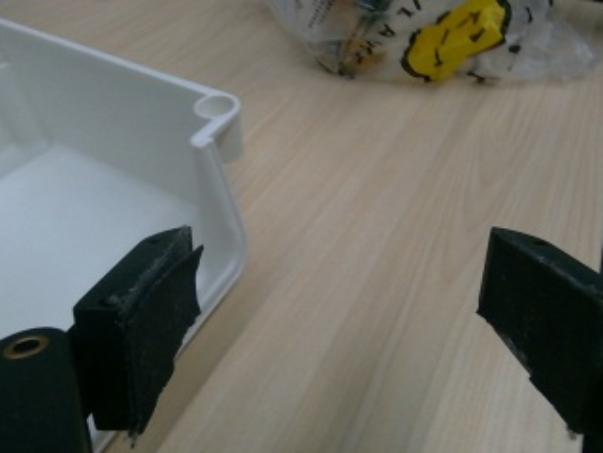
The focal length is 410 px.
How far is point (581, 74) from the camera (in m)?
0.34
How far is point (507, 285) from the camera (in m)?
0.09
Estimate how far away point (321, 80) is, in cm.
33.6
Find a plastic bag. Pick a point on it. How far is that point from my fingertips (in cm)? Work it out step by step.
Where the fingertips would meet: pixel (338, 253), depth ≈ 11.4 cm
Plastic bag: pixel (398, 40), depth ≈ 30.0 cm
Ahead = object depth - fingertip depth = 30.0 - 11.4 = 18.6 cm
Right of the fingertips ≈ 6.0 cm
Down from the fingertips ≈ -14.4 cm
Straight-line distance = √(ahead² + right² + down²) = √(18.6² + 6.0² + (-14.4)²) = 24.3 cm
